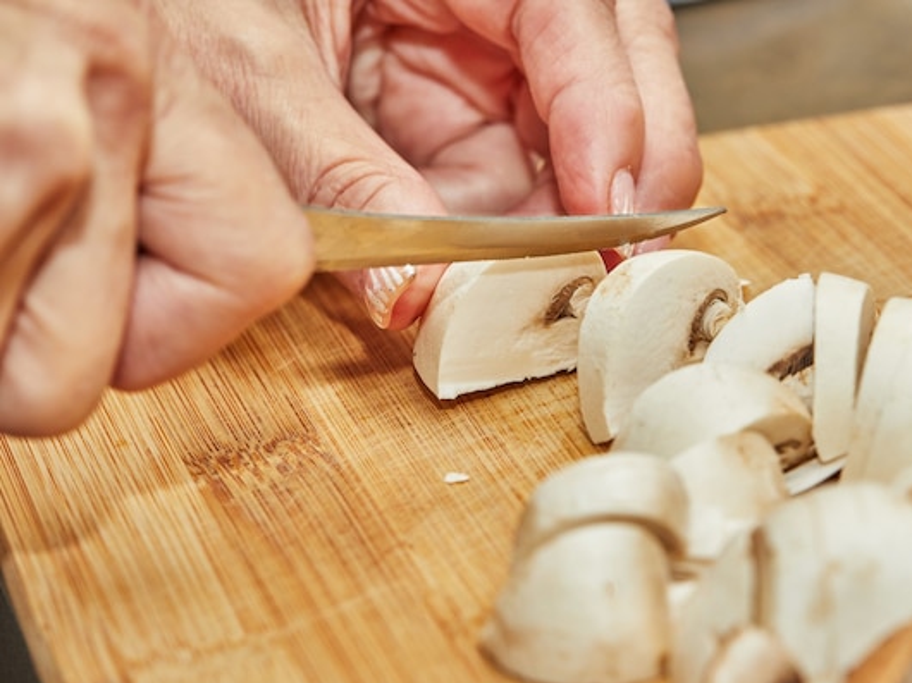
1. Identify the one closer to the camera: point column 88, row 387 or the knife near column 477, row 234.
point column 88, row 387
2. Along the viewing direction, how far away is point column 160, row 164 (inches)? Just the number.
15.2
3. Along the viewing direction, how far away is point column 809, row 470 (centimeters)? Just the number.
45.1
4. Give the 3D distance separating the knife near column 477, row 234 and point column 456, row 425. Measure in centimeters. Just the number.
4.8
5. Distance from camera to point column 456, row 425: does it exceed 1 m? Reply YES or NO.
NO
